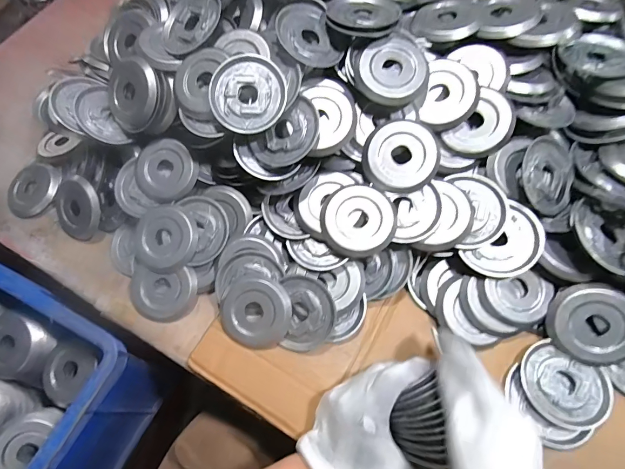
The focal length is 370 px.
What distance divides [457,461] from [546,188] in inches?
12.08

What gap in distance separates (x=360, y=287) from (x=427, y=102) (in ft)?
0.772

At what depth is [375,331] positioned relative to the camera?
448mm

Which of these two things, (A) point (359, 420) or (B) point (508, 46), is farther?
(B) point (508, 46)

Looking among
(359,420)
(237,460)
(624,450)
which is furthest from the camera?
(237,460)

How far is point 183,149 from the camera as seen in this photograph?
1.520ft

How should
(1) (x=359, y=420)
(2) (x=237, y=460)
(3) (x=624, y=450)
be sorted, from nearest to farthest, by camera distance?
(1) (x=359, y=420), (3) (x=624, y=450), (2) (x=237, y=460)

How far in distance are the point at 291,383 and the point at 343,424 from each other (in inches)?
3.41

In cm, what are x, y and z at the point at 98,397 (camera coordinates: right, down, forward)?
(-23.6, 18.0, 38.5)

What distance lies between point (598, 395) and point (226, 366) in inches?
15.45

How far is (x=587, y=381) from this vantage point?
420 millimetres

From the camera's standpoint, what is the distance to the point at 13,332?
1.447 ft

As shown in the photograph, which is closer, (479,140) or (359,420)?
(359,420)

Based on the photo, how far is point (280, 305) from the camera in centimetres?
42.4

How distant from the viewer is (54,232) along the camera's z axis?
49.6cm

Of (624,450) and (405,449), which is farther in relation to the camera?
(624,450)

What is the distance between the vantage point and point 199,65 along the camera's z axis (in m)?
0.432

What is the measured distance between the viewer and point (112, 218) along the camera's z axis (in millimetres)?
492

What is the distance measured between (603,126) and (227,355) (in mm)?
526

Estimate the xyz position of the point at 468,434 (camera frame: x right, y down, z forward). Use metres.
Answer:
(0.117, 0.153, 0.297)

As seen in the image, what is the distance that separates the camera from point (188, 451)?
18.34 inches

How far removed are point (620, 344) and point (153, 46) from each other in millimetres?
626

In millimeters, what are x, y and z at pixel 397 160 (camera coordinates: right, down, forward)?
(96, -85, 441)
